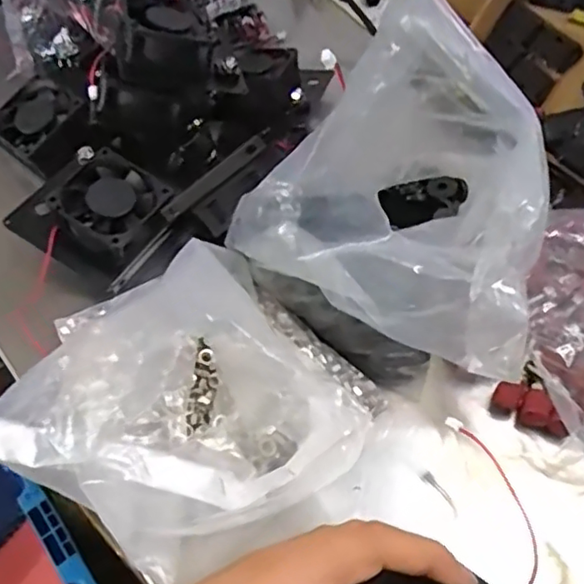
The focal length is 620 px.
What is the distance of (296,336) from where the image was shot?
354 millimetres

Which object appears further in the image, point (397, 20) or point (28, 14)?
point (28, 14)

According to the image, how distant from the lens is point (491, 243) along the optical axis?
1.009 ft

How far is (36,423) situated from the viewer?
258mm

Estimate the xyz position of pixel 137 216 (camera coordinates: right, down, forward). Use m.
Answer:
(-0.102, -0.050, 0.419)

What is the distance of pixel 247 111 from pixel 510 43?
0.692 feet

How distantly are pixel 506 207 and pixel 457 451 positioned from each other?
0.461ft

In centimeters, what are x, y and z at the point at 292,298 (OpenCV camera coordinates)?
(0.0, 0.4, 36.2)

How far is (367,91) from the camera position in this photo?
0.308 metres

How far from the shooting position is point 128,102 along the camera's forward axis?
18.29 inches

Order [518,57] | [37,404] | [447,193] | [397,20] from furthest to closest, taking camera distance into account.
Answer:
[518,57] > [447,193] > [397,20] > [37,404]

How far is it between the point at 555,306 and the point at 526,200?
3.67 inches

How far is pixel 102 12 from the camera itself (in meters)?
0.507

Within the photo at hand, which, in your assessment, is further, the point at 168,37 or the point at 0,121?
the point at 0,121

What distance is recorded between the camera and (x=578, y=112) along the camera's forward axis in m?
0.458

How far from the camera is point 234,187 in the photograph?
39.8cm

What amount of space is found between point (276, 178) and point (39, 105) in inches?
10.44

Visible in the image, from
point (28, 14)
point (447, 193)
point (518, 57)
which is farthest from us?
point (28, 14)

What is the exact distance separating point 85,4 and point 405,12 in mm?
314

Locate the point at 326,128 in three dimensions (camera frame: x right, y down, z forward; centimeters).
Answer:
(1.7, -8.0, 31.1)

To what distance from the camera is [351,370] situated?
0.357 metres

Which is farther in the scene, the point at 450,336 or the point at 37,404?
the point at 450,336

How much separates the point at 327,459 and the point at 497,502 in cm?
12.0
